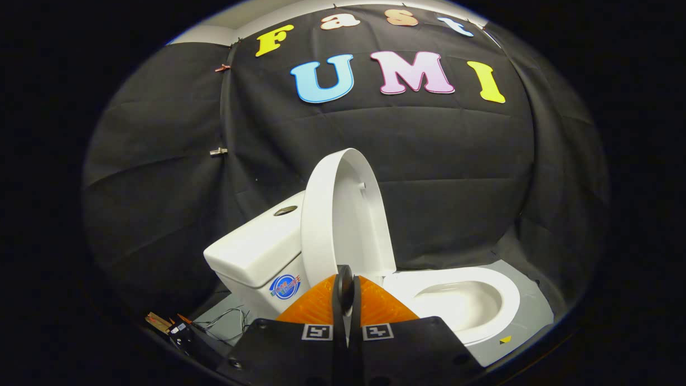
Q1. Need to know if point x=401, y=146 is further from the camera than the white tank @ x=258, y=245.
A. Yes
B. No
A1. A.

Q2. depth of point x=308, y=114
A. 29.7 inches
B. 56.5 inches
C. 107.2 inches
A2. A.

Q3. Of point x=365, y=102 and point x=303, y=302, which is a longer way from the camera?
A. point x=303, y=302
B. point x=365, y=102
A3. B.

Q4. How far does the camera sit from point x=204, y=228?
A. 30.9 inches
B. 55.8 inches
C. 17.2 inches
D. 100.6 inches
A4. A.

Q5. Estimate the camera's range to point x=488, y=272.
A. 65.4 inches
B. 11.6 inches
C. 20.6 inches
D. 36.7 inches
A5. B.

Q6. How far away does point x=231, y=86 sit from the point where this was shot?
A. 30.9 inches
B. 15.5 inches
A6. A.

